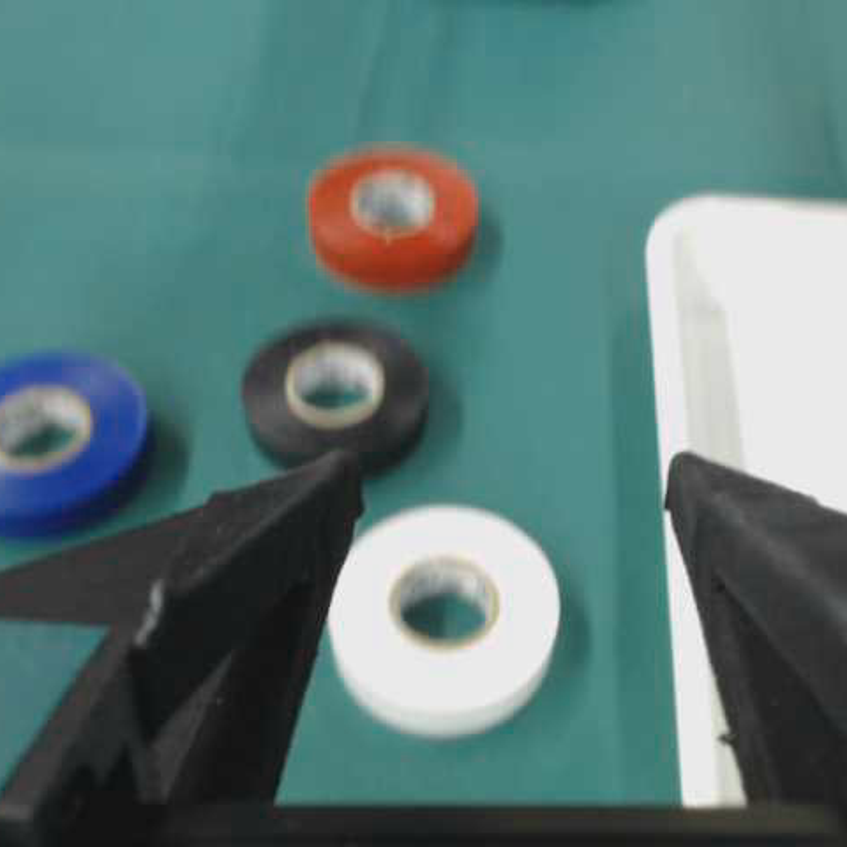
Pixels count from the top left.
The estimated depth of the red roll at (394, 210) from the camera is 0.514 m.
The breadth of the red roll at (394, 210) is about 0.072 m.
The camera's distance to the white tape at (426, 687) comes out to 0.356 m.
